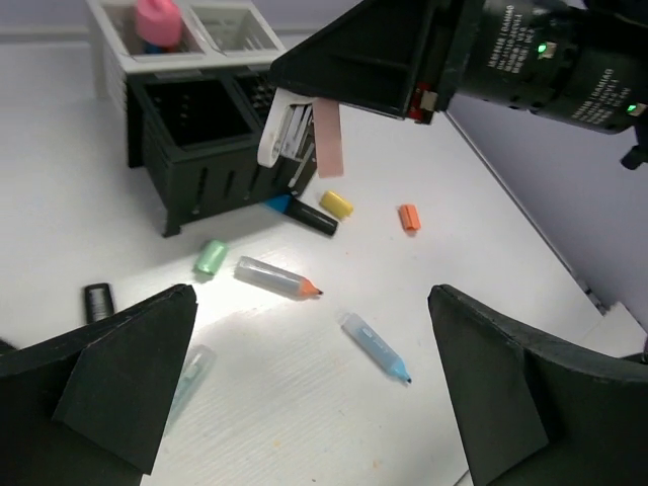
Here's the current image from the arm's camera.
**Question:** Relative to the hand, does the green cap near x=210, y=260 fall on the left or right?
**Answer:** left

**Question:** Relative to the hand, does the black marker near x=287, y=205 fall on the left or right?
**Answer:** left

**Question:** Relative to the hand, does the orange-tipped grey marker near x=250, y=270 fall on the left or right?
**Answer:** left

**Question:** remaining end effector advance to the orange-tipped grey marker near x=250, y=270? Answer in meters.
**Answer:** around 0.180 m

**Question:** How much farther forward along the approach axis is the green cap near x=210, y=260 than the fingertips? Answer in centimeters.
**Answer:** around 17.6 cm

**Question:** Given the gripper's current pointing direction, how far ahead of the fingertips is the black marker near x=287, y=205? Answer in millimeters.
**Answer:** around 277 mm

